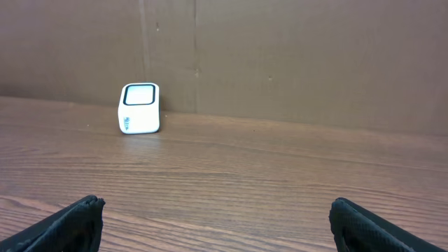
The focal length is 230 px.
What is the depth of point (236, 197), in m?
0.356
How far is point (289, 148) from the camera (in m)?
0.492
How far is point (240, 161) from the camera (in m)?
0.445
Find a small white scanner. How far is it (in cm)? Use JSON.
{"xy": [138, 120], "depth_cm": 51.4}
